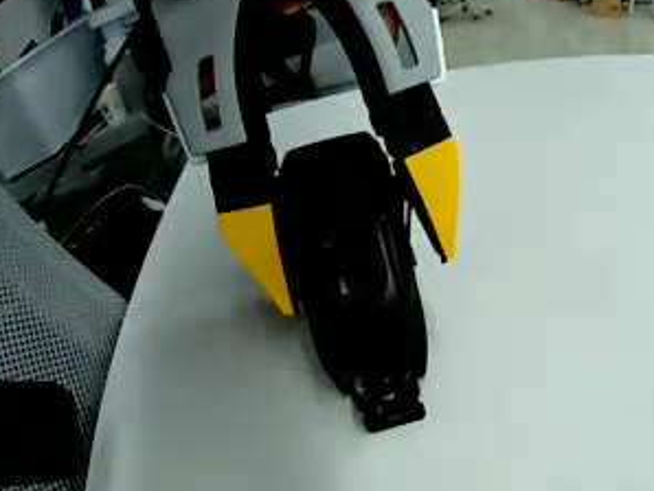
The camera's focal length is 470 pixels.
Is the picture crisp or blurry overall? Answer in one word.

Blurry

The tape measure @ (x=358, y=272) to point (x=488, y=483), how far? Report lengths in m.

around 0.087 m

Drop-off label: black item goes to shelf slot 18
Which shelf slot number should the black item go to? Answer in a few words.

Slot 18

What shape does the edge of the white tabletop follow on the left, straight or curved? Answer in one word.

Curved

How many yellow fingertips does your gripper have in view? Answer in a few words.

Two yellow fingertips

